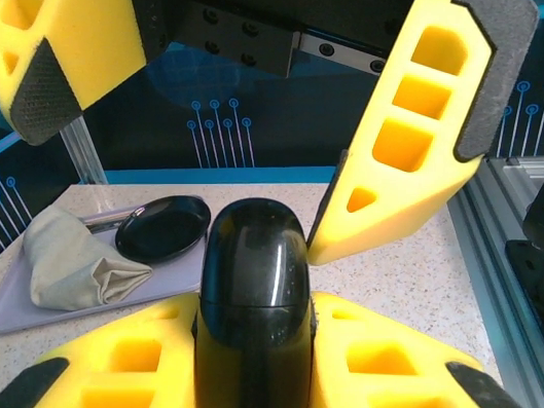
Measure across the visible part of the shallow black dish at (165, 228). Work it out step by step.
Actual size ≈ 15.0 cm
Edges: (118, 252), (208, 207)
Apparent size = √((208 - 118)² + (252 - 207)²) = 101 px
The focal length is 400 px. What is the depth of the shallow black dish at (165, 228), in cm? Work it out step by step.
Distance from the camera = focal length × actual size / apparent size = 400 × 15.0 / 101 = 59.4 cm
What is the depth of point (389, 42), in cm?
13.0
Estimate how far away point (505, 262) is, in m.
0.486
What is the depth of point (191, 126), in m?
0.773
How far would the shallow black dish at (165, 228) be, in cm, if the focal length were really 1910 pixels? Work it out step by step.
Distance from the camera = focal length × actual size / apparent size = 1910 × 15.0 / 101 = 283.7 cm
